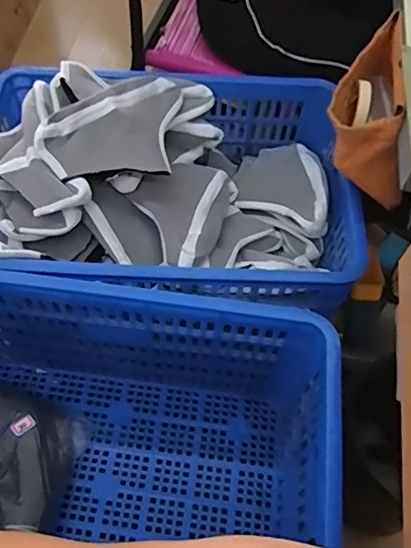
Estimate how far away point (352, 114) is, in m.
0.65
